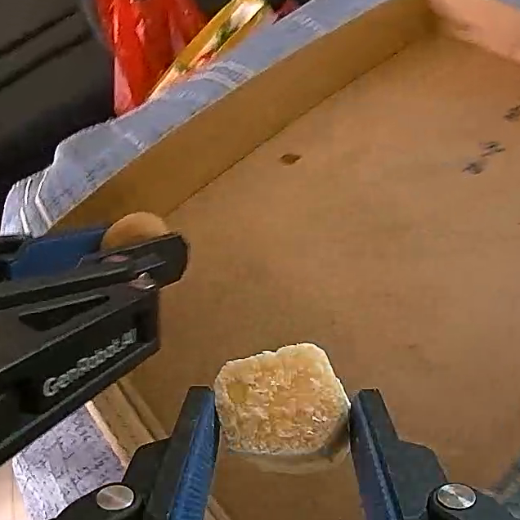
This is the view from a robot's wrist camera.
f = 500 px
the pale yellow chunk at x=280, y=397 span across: 1.2 in
